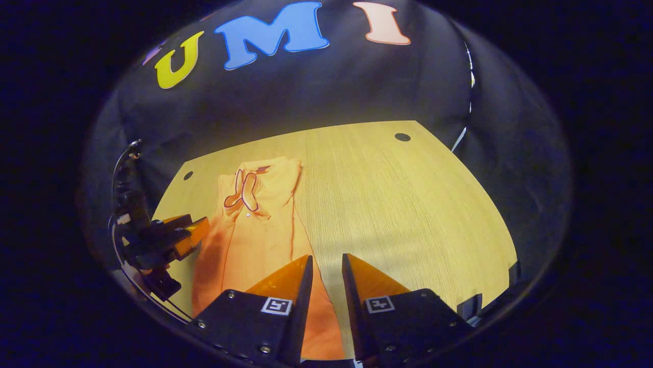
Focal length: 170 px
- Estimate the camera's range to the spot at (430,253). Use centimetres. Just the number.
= 21.0
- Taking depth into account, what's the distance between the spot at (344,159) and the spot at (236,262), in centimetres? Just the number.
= 37.0
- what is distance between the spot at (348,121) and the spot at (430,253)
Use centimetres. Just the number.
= 55.8
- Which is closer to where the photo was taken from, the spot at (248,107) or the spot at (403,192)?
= spot at (403,192)
